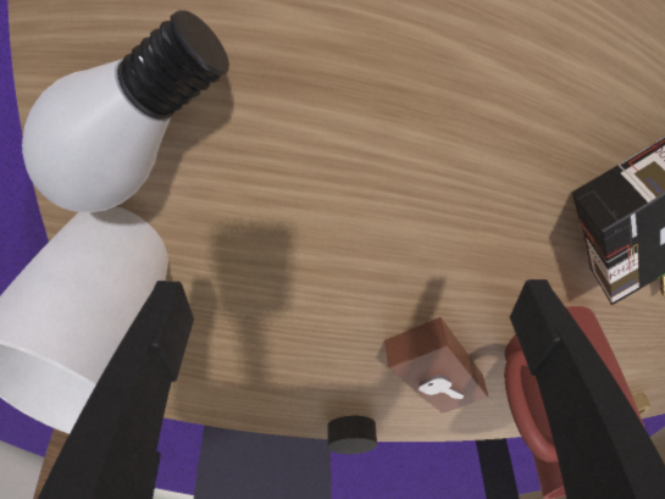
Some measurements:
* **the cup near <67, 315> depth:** 11.2 centimeters
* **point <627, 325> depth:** 25.4 centimeters
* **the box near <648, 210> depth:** 13.7 centimeters
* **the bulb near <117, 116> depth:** 9.8 centimeters
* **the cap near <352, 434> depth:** 30.7 centimeters
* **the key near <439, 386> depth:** 24.0 centimeters
